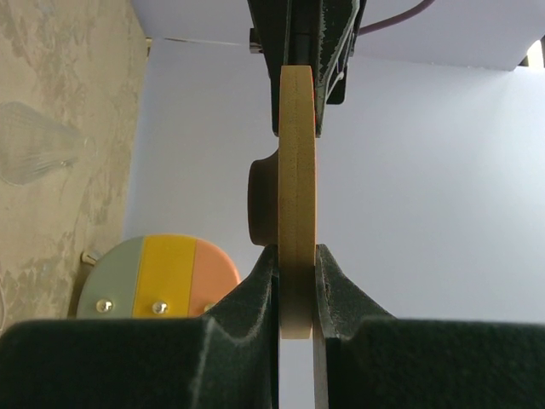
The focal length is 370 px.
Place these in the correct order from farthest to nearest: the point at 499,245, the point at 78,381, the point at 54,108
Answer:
1. the point at 499,245
2. the point at 54,108
3. the point at 78,381

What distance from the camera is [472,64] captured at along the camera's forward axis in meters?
0.931

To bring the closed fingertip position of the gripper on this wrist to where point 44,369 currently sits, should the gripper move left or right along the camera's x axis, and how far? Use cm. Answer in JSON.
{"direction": "left", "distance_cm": 2.9}

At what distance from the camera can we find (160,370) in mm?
32

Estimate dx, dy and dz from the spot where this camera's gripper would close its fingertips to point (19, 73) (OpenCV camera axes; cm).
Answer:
(-29.4, -16.5, 28.9)

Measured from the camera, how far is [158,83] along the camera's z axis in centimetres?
87.7

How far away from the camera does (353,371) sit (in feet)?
0.105

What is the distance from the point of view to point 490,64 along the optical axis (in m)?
0.924

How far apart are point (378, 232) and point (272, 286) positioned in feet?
2.429

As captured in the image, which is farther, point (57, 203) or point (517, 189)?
point (517, 189)

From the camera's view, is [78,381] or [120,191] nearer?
[78,381]

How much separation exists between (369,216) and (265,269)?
0.731 metres

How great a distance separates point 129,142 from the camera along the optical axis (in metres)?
0.779

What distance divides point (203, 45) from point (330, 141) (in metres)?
0.387

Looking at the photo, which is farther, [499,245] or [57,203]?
[499,245]

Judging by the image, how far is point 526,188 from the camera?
0.834 metres

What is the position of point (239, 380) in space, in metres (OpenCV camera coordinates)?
(-0.004, 0.019, 0.041)

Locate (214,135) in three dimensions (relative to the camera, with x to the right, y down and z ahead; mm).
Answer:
(-129, -156, 847)

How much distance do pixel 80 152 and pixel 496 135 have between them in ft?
2.939

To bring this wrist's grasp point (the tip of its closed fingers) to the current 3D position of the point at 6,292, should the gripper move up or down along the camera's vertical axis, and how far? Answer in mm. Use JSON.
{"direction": "down", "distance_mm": 80}

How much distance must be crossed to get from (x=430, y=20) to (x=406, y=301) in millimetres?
625

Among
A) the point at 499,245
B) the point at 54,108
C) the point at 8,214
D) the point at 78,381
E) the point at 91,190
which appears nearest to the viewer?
the point at 78,381

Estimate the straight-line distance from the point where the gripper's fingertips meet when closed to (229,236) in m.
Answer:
0.648

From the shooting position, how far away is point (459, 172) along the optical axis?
841 millimetres

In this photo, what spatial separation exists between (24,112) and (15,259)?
0.169m

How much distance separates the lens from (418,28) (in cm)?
83.2

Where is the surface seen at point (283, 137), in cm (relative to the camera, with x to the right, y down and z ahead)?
(0.4, -2.1, 11.5)
